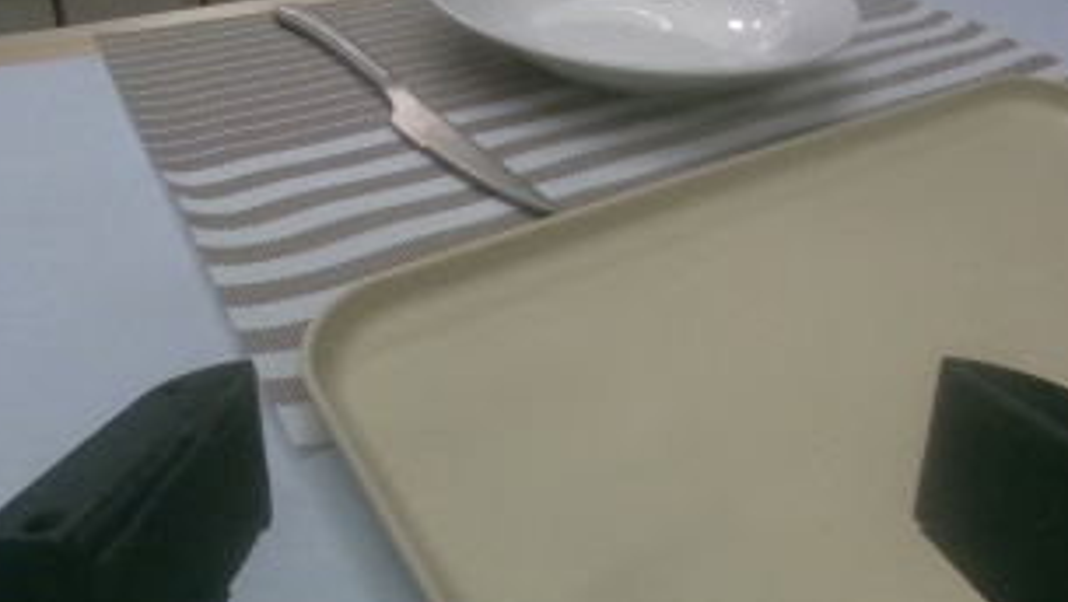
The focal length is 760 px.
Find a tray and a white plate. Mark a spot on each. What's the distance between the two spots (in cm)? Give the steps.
Tray: pixel (625, 390), depth ≈ 21.3 cm
White plate: pixel (649, 8), depth ≈ 40.6 cm
Offset in the image plane ≈ 19.8 cm
Depth offset = 40.6 - 21.3 = 19.3 cm
Straight-line distance = √(offset in the image plane² + depth offset²) = √(19.8² + 19.3²) = 27.7 cm
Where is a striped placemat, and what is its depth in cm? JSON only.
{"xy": [320, 204], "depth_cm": 27.3}
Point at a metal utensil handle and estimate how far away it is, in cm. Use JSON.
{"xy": [299, 19], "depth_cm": 38.7}
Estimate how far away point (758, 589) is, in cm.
17.3
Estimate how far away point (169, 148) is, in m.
0.295
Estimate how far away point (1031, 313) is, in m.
0.249
